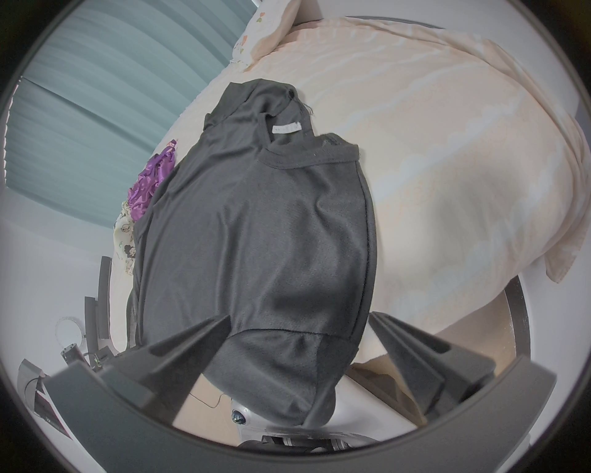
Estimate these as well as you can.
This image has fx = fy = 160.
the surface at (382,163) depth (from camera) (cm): 11
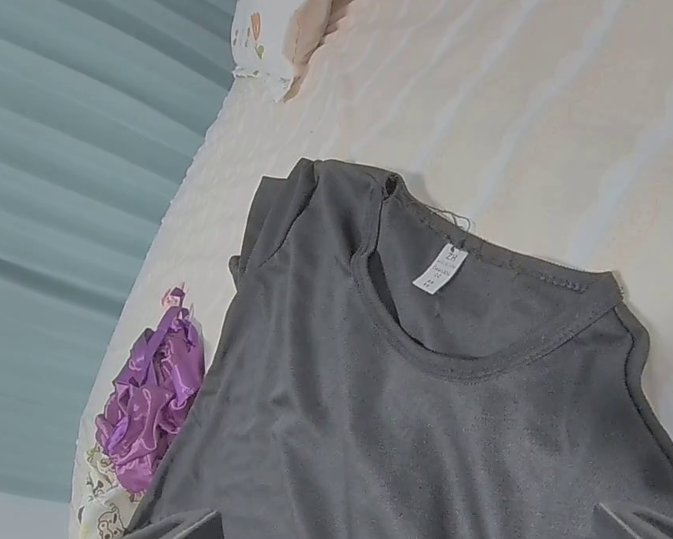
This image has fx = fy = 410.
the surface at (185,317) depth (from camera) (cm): 65
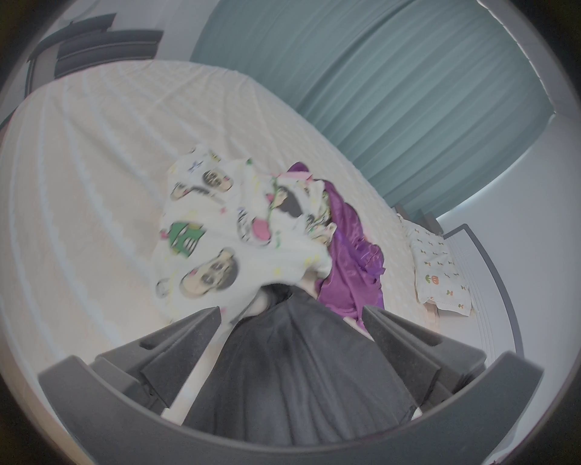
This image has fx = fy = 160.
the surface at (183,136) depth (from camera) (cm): 25
